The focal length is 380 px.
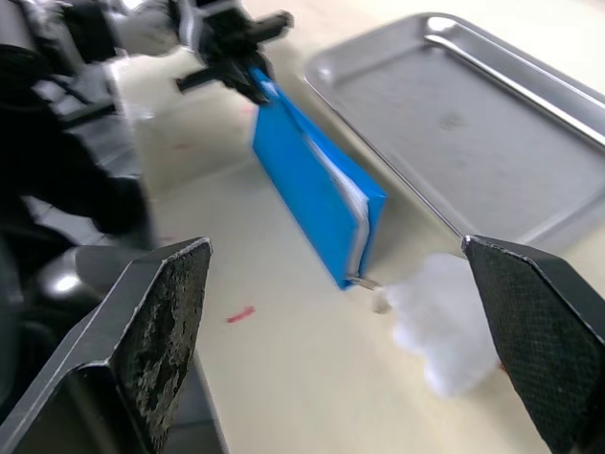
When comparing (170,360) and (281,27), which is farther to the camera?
(281,27)

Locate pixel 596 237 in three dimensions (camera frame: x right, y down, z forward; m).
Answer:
(0.215, 0.007, 0.271)

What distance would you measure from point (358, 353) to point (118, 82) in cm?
41.3

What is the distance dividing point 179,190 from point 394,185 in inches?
7.55

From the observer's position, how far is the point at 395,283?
265mm

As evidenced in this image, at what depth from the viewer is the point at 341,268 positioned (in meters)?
0.257

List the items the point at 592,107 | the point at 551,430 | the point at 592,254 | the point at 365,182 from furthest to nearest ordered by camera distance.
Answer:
1. the point at 592,107
2. the point at 592,254
3. the point at 365,182
4. the point at 551,430

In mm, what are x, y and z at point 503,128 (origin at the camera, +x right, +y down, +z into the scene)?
(189, -93, 351)

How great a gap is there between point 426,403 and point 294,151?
18.9cm

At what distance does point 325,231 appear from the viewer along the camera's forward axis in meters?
0.264

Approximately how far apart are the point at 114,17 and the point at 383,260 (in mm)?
330

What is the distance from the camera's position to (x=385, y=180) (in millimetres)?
319

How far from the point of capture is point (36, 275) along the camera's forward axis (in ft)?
1.371

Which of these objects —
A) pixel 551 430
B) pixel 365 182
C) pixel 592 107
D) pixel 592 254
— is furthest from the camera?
pixel 592 107

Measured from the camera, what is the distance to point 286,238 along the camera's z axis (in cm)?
29.7

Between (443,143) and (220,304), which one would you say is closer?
(220,304)

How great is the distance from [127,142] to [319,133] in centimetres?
23.0

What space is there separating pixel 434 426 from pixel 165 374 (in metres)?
0.199

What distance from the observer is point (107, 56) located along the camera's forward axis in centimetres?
36.8

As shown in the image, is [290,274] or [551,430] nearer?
[551,430]

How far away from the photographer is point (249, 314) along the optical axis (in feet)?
0.868

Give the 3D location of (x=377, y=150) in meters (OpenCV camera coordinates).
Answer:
(0.066, -0.068, 0.332)

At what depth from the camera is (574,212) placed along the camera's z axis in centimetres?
29.1
